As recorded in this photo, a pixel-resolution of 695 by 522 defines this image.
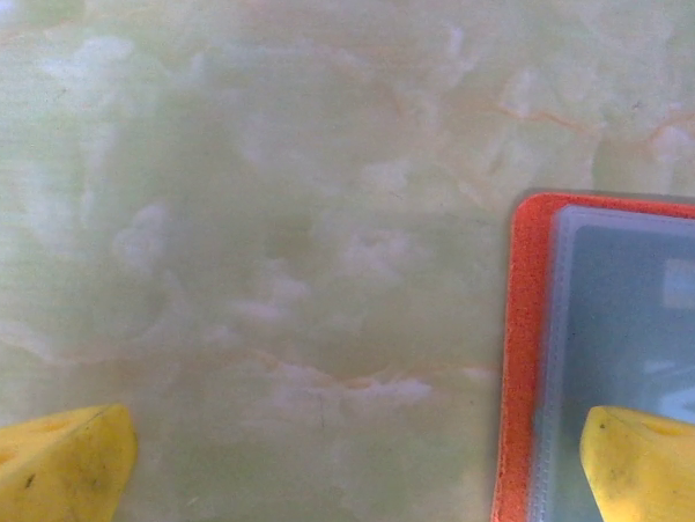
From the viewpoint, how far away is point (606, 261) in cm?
10.3

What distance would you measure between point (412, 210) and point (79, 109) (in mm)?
76

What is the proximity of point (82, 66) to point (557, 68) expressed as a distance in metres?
0.11

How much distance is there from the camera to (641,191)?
0.11 meters

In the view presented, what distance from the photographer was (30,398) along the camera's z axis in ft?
0.31

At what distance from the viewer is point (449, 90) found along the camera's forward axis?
0.347 ft

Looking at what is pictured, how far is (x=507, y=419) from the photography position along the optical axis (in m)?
0.10

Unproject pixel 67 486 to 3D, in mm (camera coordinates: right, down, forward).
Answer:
(-46, 37, 74)

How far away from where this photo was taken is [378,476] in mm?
100

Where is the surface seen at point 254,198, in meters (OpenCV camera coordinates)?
(-0.020, -0.014, 0.100)

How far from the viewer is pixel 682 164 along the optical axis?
0.364ft

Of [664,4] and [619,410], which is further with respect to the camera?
[664,4]

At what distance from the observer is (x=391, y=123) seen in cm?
10.4

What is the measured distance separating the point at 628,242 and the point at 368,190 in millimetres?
61

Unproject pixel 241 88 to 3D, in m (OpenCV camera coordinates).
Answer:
(-0.024, -0.038, 0.101)

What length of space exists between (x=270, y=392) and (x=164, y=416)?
23mm

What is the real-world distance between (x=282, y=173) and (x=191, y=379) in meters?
0.05

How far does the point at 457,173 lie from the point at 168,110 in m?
0.07

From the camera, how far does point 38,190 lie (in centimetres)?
9.6
